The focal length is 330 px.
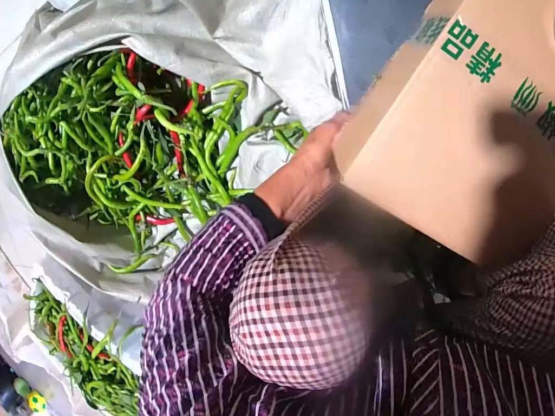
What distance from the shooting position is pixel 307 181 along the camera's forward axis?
1.316 feet

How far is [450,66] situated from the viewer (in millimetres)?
257

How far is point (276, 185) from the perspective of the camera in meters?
0.391

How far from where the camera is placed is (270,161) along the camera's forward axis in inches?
24.05

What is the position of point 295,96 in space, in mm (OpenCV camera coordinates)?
(26, -183, 532)

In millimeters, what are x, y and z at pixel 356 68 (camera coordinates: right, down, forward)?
(113, -210, 460)

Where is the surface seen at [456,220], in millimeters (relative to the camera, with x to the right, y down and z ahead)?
(185, 16, 313)

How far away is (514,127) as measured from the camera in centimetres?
26.0

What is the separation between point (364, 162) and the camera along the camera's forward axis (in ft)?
1.021

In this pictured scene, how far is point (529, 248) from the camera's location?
0.993ft

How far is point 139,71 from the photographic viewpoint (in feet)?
1.764

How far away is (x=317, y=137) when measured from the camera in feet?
1.333
